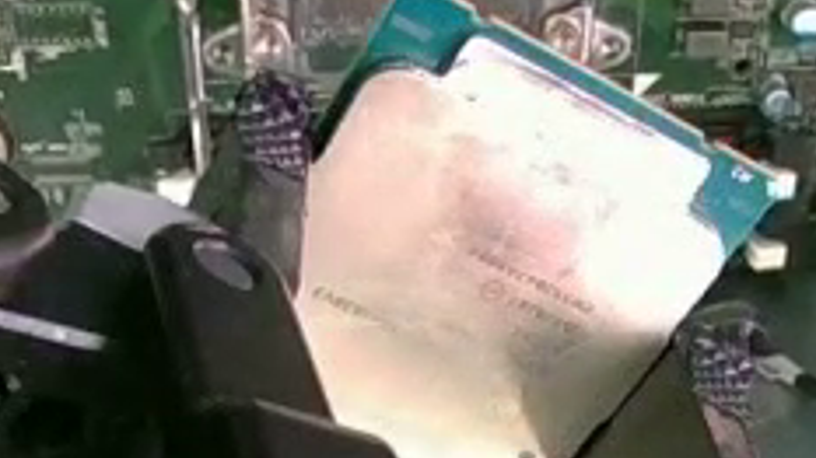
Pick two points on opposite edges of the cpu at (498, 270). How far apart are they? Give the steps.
True size: about 4.1 cm
Edge pixels: (310, 168), (654, 355)
Size in pixels = sqrt((654 - 310)^2 + (355 - 168)^2) = 392 px
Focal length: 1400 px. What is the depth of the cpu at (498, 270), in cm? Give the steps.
Distance = focal length * true size / size in pixels = 1400 * 4.1 / 392 = 14.6 cm
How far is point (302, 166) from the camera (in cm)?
13.7
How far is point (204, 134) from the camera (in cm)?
34.8
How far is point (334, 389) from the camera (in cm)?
15.1
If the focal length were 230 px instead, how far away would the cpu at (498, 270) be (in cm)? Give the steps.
Distance = focal length * true size / size in pixels = 230 * 4.1 / 392 = 2.4 cm
